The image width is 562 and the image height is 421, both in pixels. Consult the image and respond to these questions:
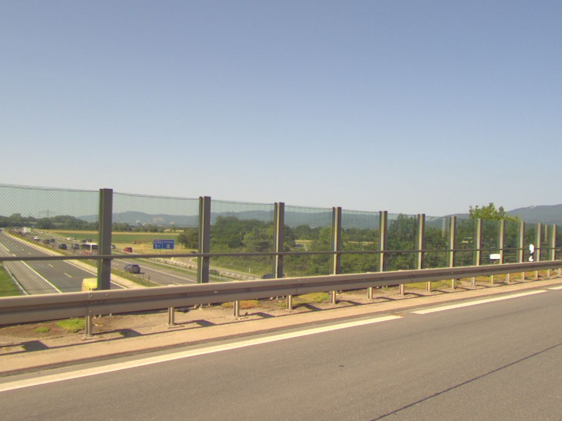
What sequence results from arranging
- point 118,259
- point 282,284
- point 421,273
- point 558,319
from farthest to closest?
point 421,273, point 558,319, point 282,284, point 118,259

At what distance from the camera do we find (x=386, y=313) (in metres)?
9.80

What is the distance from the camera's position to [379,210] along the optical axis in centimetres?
1357

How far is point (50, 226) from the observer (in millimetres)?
7231

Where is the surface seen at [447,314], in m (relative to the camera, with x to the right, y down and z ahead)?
(3.23, 1.96, 9.80)

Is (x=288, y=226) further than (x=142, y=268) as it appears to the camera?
Yes

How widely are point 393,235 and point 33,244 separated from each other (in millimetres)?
9654

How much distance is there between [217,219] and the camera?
31.0 ft

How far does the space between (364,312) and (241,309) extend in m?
2.40

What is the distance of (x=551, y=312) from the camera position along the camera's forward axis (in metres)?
10.5

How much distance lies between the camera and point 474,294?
12962mm

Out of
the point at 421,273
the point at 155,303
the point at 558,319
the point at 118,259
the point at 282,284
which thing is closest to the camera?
the point at 155,303

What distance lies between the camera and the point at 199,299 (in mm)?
7397

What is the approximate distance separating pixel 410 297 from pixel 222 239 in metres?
4.96

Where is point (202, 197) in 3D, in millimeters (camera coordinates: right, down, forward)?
(-1485, -227, 9215)

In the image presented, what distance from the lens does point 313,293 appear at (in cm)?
1093

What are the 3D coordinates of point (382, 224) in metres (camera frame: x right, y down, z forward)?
(2.71, 0.36, 13.48)

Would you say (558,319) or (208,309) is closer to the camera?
(208,309)

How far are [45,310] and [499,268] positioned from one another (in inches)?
533

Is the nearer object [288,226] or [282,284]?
[282,284]

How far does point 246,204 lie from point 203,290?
2.88 m

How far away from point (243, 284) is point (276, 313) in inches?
45.6

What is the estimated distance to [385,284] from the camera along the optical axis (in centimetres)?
1100
